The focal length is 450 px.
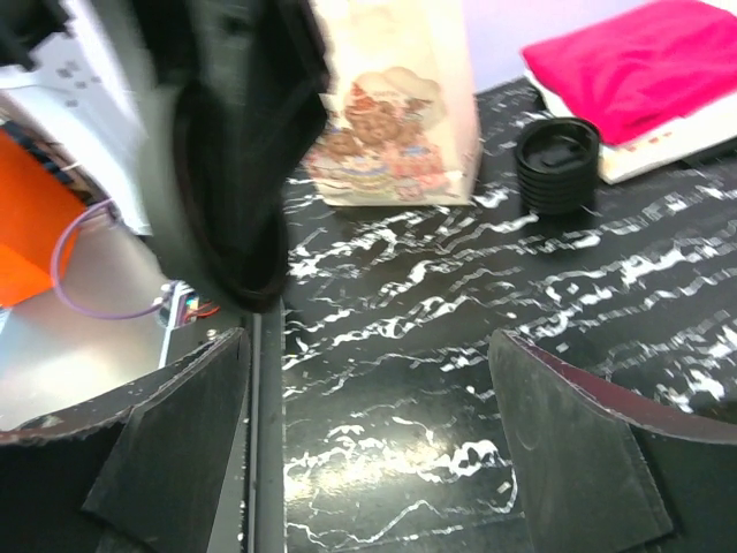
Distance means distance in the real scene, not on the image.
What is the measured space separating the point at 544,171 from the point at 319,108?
34.1 centimetres

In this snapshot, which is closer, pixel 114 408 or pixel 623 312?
pixel 114 408

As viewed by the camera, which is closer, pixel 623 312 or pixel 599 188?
pixel 623 312

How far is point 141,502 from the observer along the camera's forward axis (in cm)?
7.9

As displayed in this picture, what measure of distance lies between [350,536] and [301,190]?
48.9 centimetres

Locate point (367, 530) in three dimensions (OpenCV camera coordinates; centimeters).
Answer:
(-0.4, 21.4, 38.5)

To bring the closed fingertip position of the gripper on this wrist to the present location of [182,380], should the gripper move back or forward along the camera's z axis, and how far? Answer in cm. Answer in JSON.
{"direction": "back", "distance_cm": 5.1}

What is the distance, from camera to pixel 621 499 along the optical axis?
70 mm

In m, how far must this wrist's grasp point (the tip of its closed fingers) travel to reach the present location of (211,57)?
0.113

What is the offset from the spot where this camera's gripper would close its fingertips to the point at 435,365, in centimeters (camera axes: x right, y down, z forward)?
(6.5, 6.6, 30.8)

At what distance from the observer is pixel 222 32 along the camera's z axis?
0.502ft

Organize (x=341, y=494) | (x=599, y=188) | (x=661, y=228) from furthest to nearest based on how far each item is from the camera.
(x=599, y=188)
(x=661, y=228)
(x=341, y=494)

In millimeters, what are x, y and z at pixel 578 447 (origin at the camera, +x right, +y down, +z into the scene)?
(39, 31, 84)

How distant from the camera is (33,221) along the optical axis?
74.0cm

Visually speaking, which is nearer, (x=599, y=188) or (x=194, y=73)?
(x=194, y=73)

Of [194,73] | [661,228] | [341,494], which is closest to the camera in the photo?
[194,73]

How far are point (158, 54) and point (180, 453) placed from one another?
0.483ft

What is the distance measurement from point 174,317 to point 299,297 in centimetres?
19.0

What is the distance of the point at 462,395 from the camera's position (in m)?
0.430

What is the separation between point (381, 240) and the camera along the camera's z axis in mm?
585

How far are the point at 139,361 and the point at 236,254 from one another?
510 mm

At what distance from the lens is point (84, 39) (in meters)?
0.368

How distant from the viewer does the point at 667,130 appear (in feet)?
1.656

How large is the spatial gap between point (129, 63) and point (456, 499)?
37.6 centimetres

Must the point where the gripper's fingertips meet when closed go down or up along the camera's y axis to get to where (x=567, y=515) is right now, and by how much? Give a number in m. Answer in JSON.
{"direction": "down", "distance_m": 0.027}

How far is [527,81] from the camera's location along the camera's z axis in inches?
27.20

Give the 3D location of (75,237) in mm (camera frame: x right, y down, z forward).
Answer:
(-552, -81, 829)
